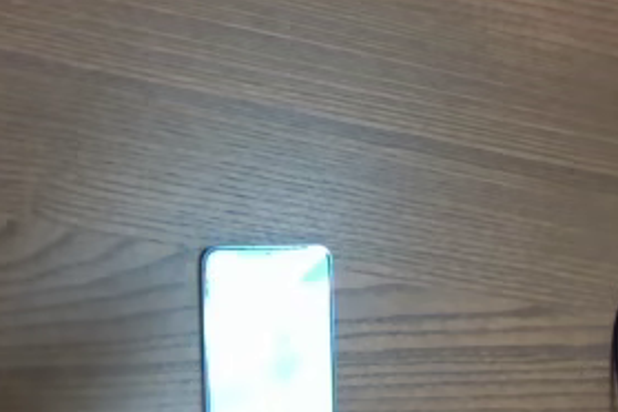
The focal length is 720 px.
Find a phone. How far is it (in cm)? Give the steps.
Location: (269, 284)
Endpoints: (203, 389), (332, 386)
Size in the image = sqrt((332 - 203)**2 + (389 - 386)**2) = 129 px
Actual size ~ 7.4 cm
Depth = focal length * actual size / size in the image = 720 * 7.4 / 129 = 41.3 cm
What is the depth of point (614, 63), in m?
0.495
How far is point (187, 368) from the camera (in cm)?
40.4
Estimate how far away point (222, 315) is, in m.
0.404
